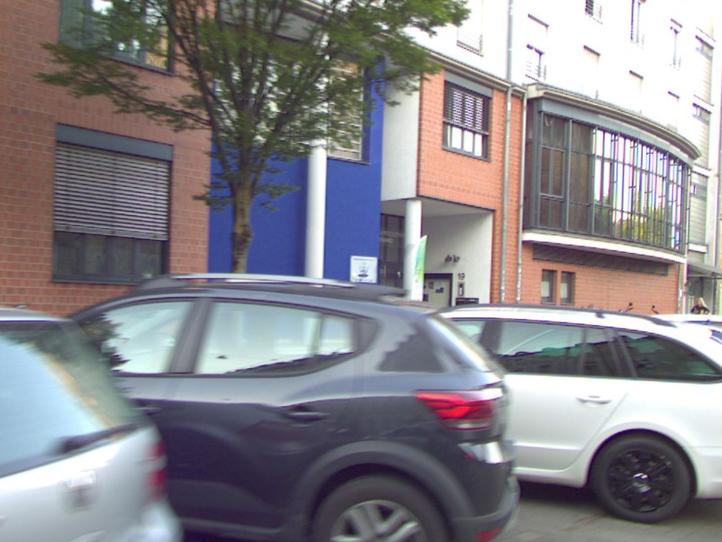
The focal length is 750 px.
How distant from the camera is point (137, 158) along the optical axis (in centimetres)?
1312

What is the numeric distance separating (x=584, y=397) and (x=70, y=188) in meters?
9.26

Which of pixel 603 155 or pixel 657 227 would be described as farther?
pixel 657 227

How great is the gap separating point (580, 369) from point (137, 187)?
9.42 m

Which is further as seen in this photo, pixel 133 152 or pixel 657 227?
pixel 657 227

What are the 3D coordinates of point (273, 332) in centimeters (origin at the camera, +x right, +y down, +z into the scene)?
(-47, 31, 397)

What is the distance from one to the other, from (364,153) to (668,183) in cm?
1470

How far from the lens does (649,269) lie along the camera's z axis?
99.3ft

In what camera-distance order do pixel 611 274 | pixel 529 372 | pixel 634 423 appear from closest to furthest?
pixel 634 423, pixel 529 372, pixel 611 274

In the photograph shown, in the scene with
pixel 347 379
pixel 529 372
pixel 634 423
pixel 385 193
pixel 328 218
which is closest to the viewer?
pixel 347 379

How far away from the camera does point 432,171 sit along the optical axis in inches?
778

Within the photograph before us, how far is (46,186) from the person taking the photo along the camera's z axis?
11.7 m

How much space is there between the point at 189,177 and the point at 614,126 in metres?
16.4

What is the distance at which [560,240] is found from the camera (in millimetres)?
24506

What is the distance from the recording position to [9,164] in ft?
36.8

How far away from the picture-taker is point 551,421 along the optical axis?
585 centimetres

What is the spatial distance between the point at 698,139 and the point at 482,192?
1716 cm

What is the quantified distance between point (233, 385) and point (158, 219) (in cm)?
1038

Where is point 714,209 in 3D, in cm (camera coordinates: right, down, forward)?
(1529, -252, 3618)

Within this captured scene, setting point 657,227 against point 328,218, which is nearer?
point 328,218

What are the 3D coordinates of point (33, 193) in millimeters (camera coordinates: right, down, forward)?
(-5247, -1217, 11509)

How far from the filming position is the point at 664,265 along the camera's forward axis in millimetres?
31410

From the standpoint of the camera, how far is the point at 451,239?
23197 mm
